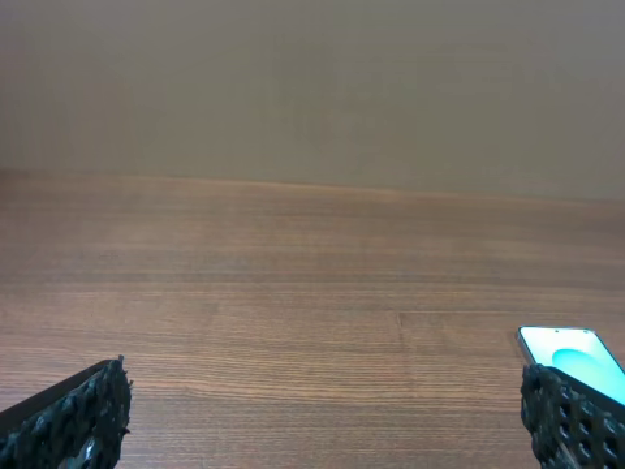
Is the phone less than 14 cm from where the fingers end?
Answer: no
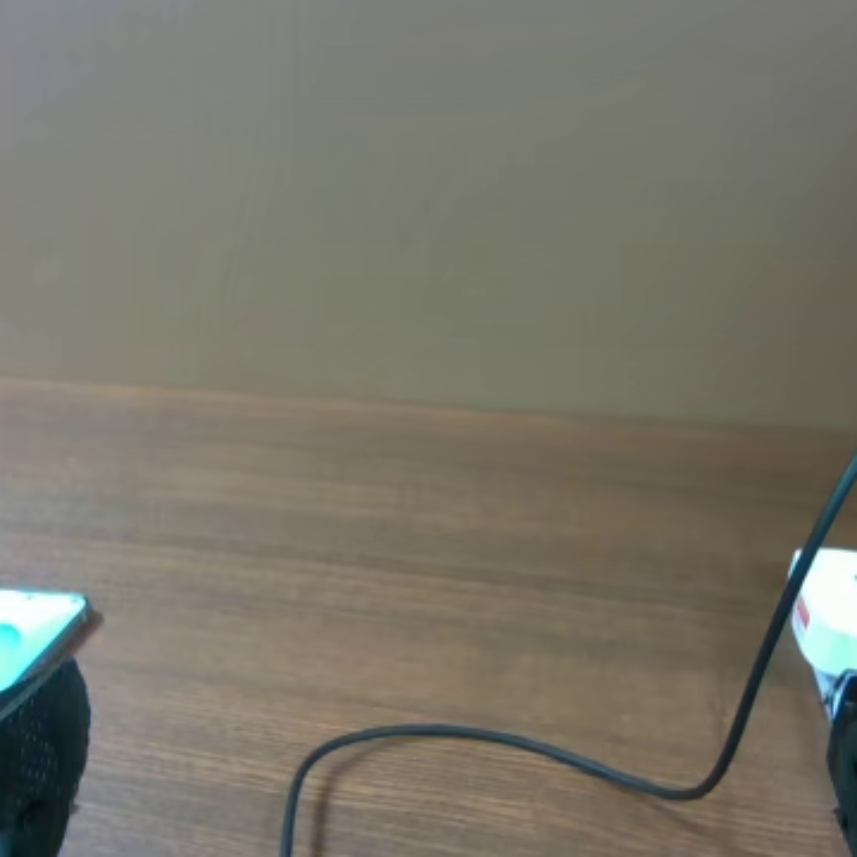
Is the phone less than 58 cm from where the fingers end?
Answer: yes
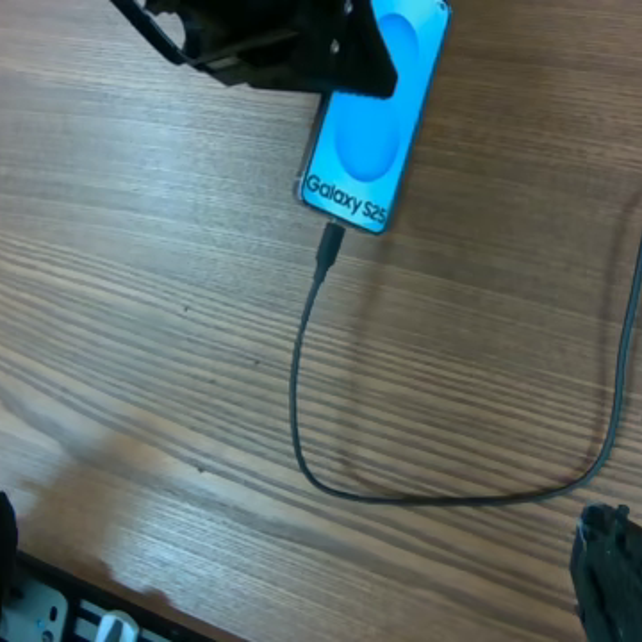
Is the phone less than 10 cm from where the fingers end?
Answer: no
